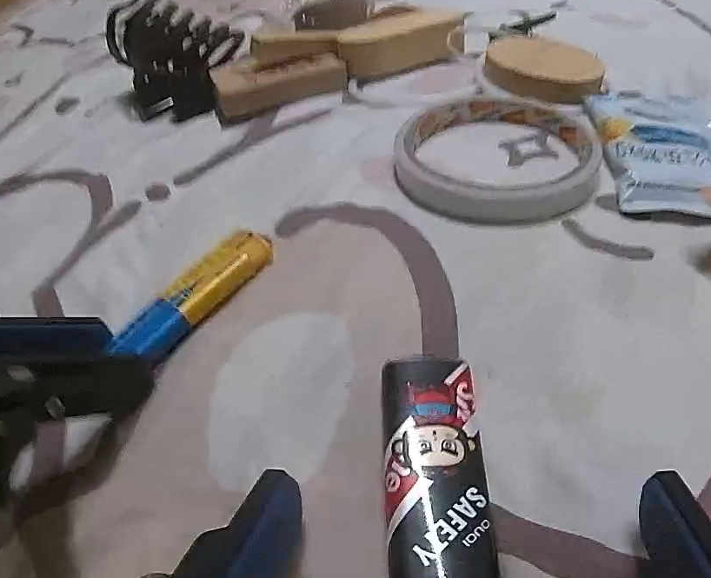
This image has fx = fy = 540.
What's the camera depth reading for the blue-white packet located at column 661, row 153? Answer: 20.1 cm
What's the z-distance of the round wooden disc located at column 543, row 66 from the camera? Answer: 25.2 cm
Is it the blue lighter located at column 200, row 296 or the cartoon label located at column 443, row 522 that's farther from the camera? Answer: the blue lighter
From this vantage point, how far off is the point at column 285, row 491? Answer: 11.1 cm
Estimate the distance between the camera and the point at column 517, row 413. Answer: 13.7 cm
Distance of the point at column 109, row 427 from the lens? Answer: 15.1 cm
Is it the case that the point at column 671, row 381 lies farther from the camera than the point at column 175, row 112? Yes or no? Answer: no
